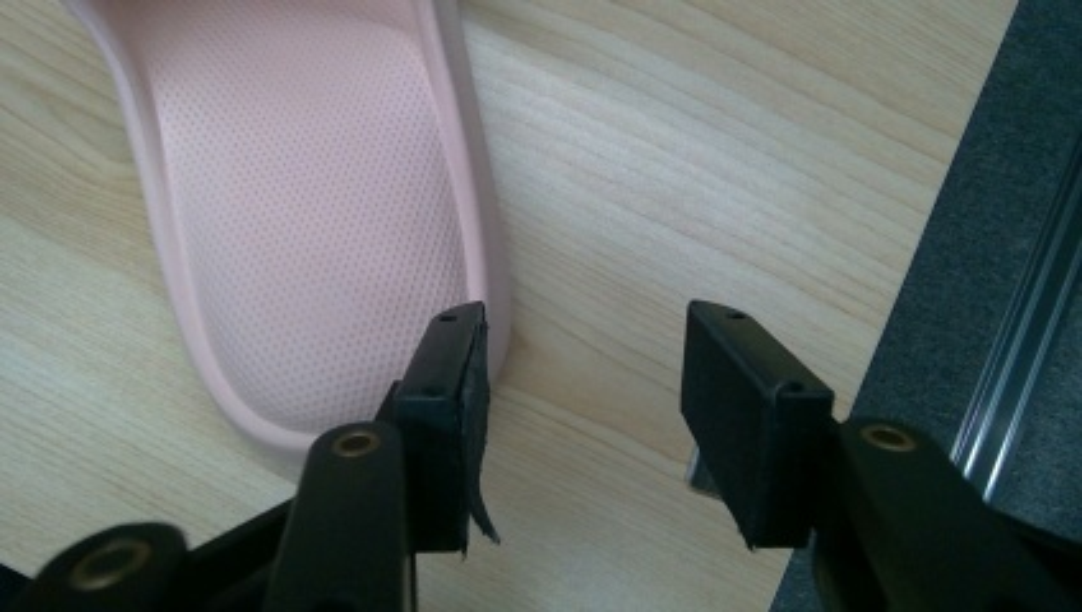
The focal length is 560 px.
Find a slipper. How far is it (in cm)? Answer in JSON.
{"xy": [299, 100], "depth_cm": 14.5}
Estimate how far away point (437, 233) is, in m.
0.143
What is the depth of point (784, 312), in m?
0.177
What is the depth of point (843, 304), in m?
0.179
